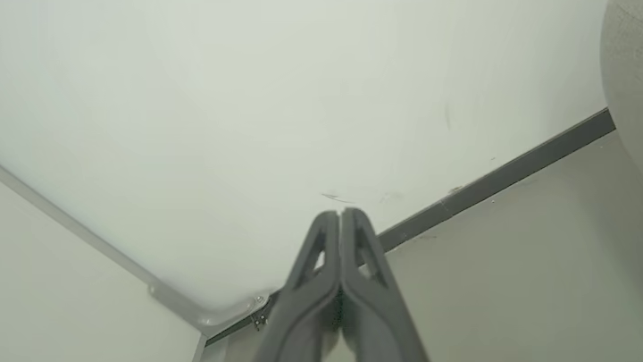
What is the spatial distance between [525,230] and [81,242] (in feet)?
2.951

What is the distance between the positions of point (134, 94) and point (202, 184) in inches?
8.41

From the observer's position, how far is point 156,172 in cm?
89.1

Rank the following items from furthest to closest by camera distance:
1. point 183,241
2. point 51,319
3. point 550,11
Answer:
point 183,241 > point 51,319 > point 550,11

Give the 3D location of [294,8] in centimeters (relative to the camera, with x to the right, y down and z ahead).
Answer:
(-4.3, -26.5, 69.5)

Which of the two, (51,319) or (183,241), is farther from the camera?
(183,241)

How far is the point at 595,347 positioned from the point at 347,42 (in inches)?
21.75

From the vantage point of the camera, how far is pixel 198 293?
3.567 ft

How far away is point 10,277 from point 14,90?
348mm

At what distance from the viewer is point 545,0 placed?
2.181ft

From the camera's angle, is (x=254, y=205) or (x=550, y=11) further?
(x=254, y=205)

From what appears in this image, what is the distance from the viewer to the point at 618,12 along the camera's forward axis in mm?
412

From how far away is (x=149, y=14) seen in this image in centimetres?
71.5

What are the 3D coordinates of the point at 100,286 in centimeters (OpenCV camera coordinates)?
(-48.0, 22.9, 93.8)

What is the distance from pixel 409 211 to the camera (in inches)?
35.38

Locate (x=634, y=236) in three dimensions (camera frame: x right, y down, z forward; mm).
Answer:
(432, 76, 606)

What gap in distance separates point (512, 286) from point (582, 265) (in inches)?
4.13

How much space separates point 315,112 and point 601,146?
49.1 cm

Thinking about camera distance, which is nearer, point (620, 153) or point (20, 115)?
point (620, 153)

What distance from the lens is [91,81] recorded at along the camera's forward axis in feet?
2.591

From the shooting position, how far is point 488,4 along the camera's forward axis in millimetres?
674

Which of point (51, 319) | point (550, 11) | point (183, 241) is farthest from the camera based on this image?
point (183, 241)

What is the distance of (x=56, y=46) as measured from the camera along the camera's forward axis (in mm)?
753
